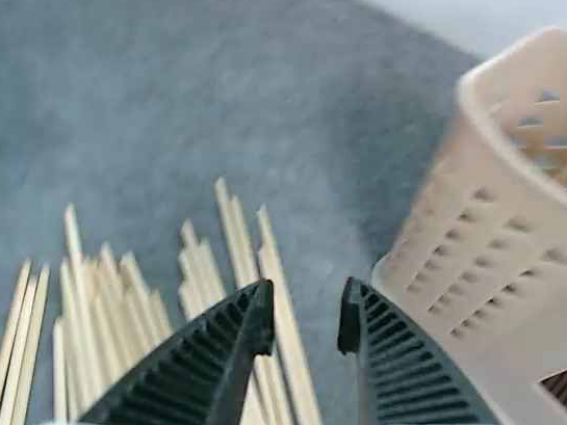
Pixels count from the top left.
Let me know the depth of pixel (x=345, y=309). Approx. 119 mm
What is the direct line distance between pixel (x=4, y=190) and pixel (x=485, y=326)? Approx. 286 mm
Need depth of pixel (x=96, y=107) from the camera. Approx. 339 mm
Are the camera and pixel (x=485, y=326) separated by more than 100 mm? Yes
